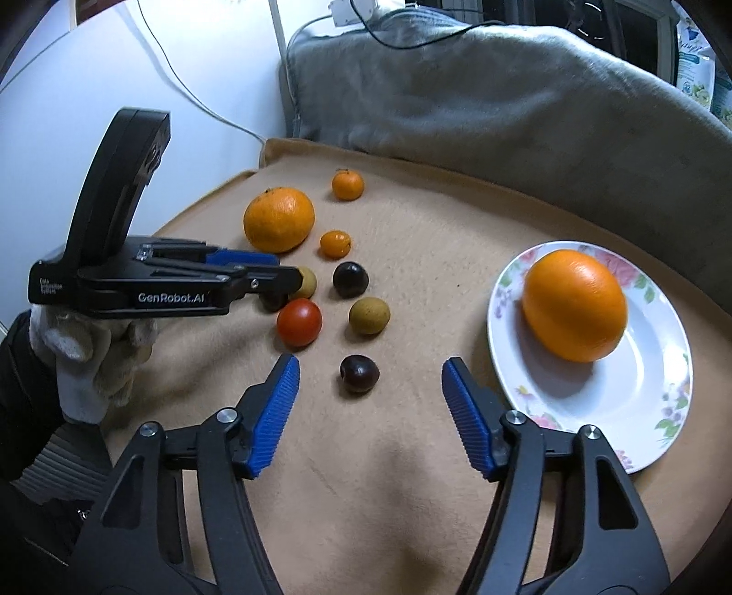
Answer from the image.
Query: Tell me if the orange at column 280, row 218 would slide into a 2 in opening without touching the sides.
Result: nope
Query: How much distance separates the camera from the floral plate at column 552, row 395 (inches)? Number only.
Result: 5.5
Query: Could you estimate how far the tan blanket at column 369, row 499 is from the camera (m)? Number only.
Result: 0.122
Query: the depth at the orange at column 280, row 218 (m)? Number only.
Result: 0.239
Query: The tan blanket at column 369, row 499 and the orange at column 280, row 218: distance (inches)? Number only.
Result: 8.9
